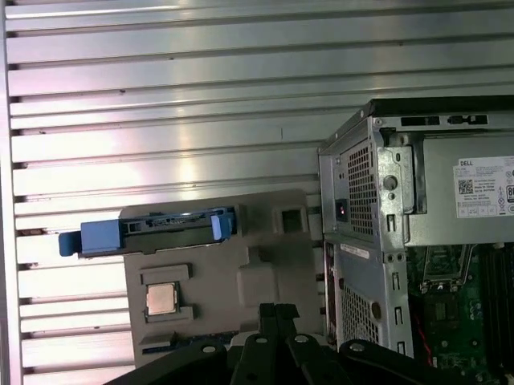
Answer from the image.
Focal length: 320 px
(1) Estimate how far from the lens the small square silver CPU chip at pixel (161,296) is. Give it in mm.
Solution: 356 mm
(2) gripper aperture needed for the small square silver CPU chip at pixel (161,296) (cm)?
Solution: 3.3 cm
